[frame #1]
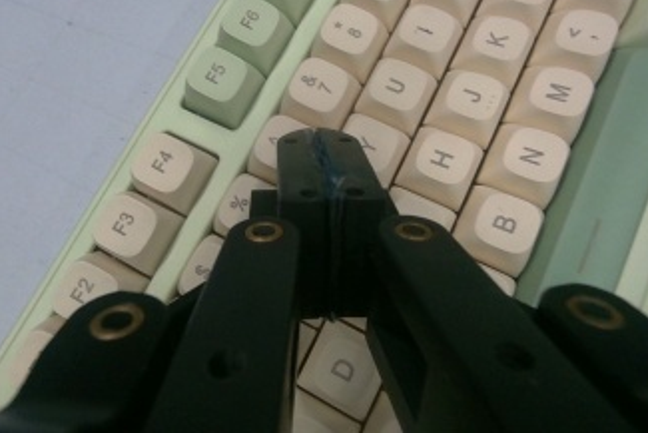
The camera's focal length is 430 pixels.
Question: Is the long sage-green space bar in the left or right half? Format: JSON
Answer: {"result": "right"}

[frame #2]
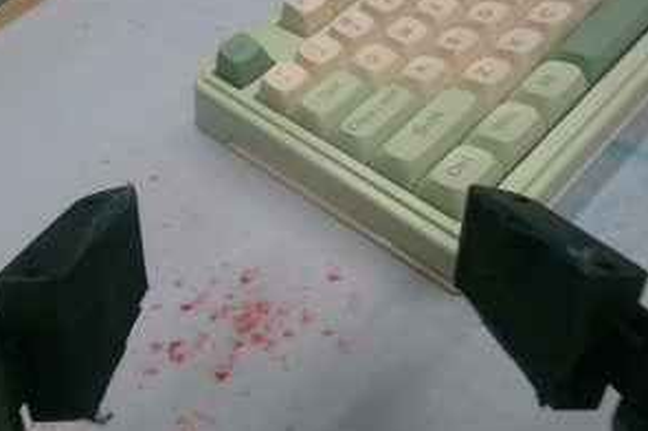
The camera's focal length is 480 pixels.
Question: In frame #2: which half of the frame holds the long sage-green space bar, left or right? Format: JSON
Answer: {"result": "right"}

